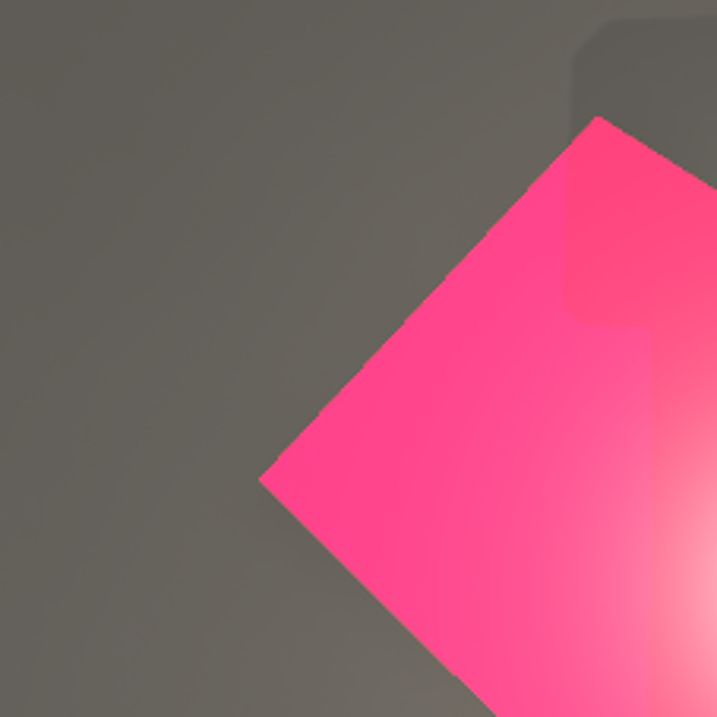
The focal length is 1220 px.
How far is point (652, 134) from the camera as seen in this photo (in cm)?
19.1

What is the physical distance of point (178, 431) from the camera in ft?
0.658

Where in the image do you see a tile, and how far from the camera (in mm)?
(642, 475), 166 mm

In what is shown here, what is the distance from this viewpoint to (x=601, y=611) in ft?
0.529

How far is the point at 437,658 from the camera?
170 mm

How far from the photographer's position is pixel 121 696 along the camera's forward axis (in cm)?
18.5

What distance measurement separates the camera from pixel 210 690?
0.181 meters

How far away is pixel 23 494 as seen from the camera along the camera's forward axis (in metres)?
0.206

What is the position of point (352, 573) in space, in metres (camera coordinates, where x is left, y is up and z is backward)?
(0.001, -0.031, -0.180)

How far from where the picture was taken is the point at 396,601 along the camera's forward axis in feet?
0.565
